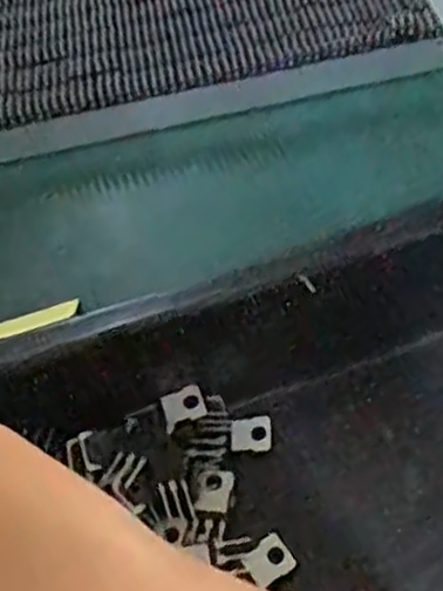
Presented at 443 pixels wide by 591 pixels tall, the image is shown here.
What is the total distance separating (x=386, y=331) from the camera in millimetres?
367

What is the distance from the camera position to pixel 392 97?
0.477 metres

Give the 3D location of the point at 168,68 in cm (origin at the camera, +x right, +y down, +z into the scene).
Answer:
(-3.3, -14.1, 48.8)

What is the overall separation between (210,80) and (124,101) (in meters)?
0.053

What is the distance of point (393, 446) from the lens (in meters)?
0.346

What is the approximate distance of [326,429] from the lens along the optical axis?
350mm

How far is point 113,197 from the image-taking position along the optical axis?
0.468 metres

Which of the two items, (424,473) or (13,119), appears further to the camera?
(13,119)

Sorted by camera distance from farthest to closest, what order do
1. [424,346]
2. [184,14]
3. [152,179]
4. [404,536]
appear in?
[184,14]
[152,179]
[424,346]
[404,536]

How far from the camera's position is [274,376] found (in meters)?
0.364

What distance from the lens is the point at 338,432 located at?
0.350 m

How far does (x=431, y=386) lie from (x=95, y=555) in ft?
0.636

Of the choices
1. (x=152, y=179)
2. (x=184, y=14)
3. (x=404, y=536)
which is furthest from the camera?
(x=184, y=14)

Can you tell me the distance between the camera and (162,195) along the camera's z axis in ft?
1.551

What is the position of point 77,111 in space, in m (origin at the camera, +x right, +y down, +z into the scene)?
(-0.087, -0.111, 0.477)

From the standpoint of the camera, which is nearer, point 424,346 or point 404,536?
point 404,536

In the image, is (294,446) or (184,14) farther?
(184,14)

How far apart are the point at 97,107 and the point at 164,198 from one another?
0.228 feet

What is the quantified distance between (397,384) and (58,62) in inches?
11.57

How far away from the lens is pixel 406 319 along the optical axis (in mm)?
367

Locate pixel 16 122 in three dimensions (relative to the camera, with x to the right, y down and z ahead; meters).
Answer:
(-0.122, -0.104, 0.473)

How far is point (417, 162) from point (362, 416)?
19.0 centimetres

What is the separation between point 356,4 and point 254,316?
0.841 ft
